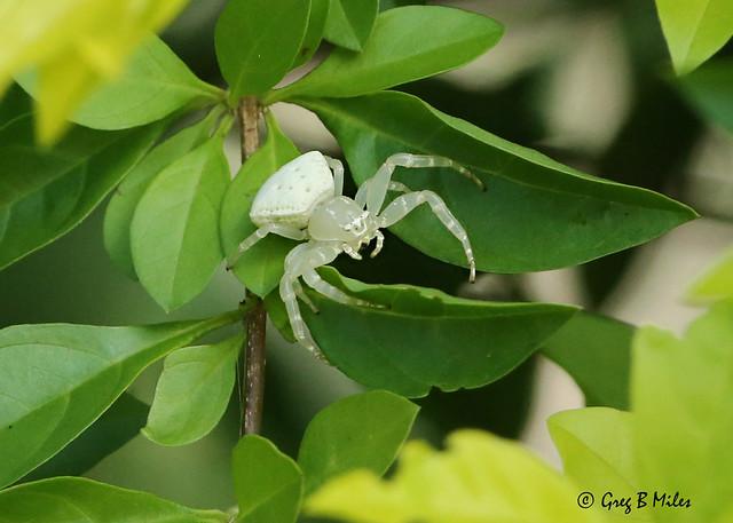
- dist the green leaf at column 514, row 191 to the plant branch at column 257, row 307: 1.0 inches.
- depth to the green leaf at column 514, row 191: 4.8 inches.
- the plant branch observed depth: 5.1 inches.
